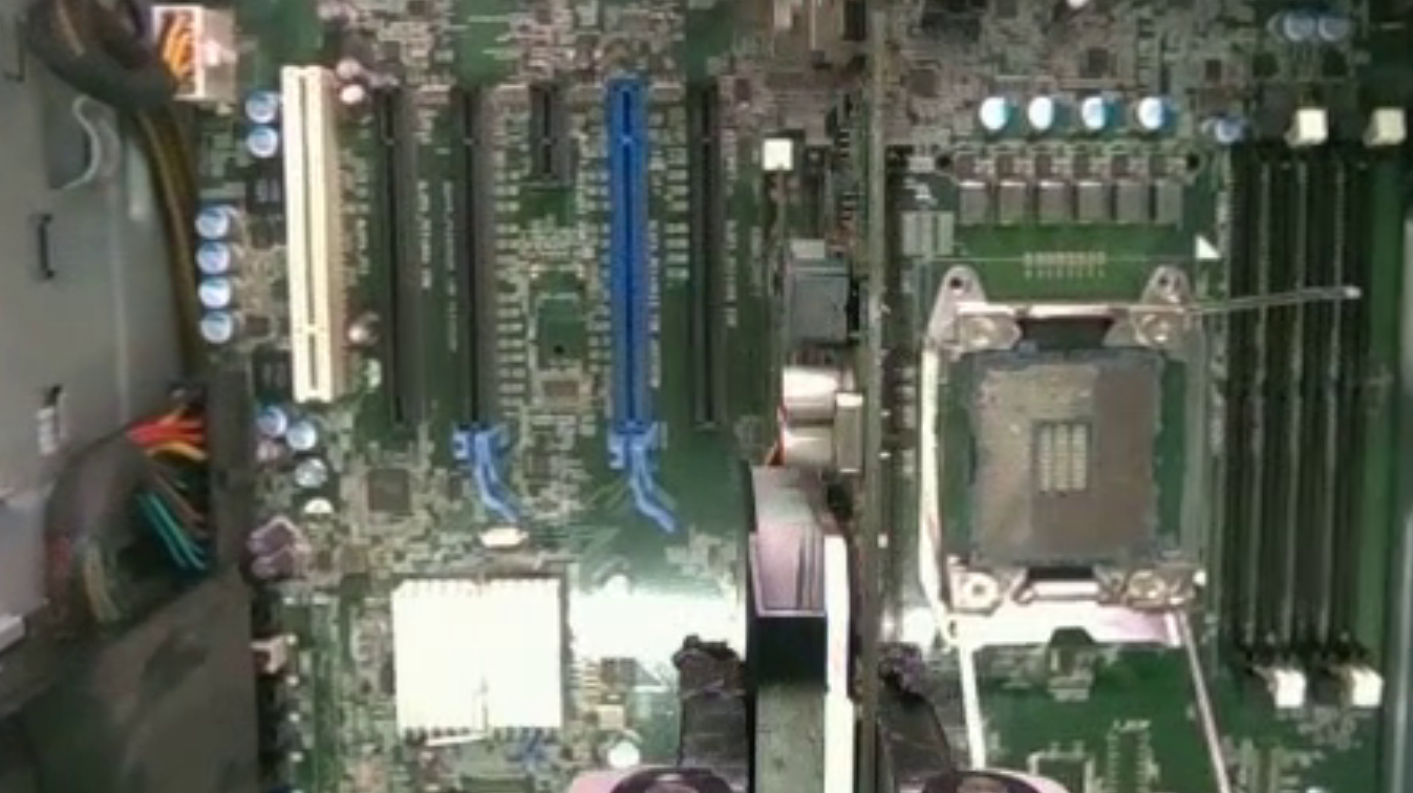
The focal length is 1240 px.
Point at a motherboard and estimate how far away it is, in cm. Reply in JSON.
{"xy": [555, 234], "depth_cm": 32.9}
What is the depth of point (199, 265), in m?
0.32
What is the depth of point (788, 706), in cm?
13.0
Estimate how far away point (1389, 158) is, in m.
0.32
